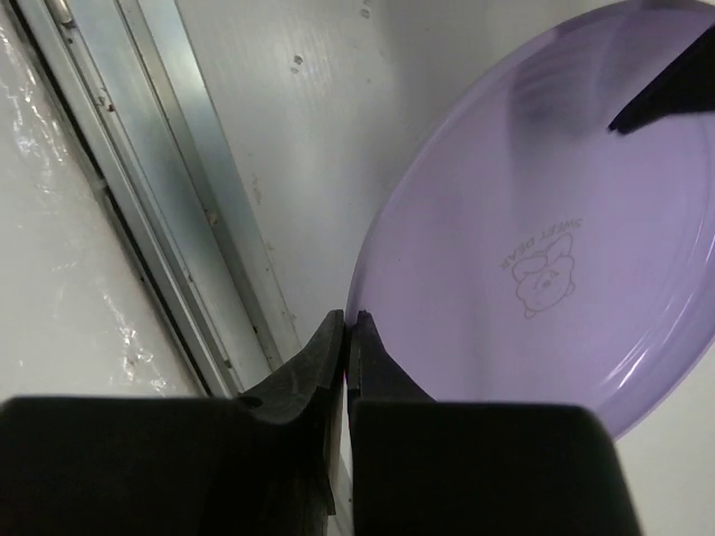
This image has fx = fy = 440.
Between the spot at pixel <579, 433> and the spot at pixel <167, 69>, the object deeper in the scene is the spot at pixel <167, 69>.
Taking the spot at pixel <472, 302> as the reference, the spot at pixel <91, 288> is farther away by 48 mm.
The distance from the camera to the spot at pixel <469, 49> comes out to 226 mm.
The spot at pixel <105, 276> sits 222 mm from the camera.
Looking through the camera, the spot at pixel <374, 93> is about 224 mm away.
